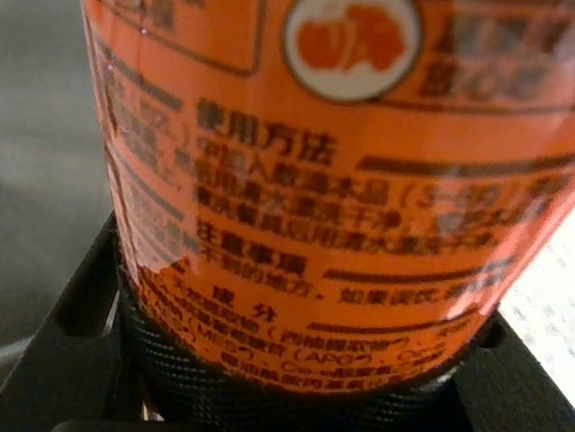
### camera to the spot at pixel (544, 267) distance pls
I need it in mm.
~194 mm.

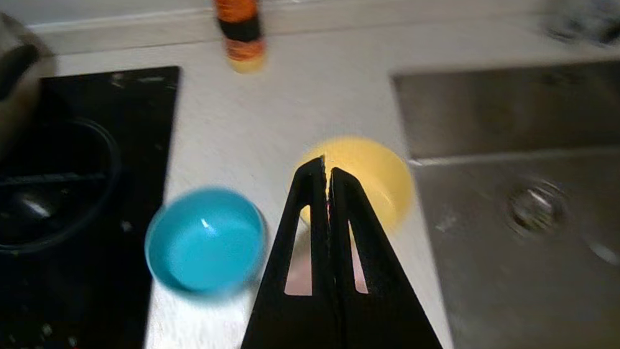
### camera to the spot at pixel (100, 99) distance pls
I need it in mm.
~536 mm.

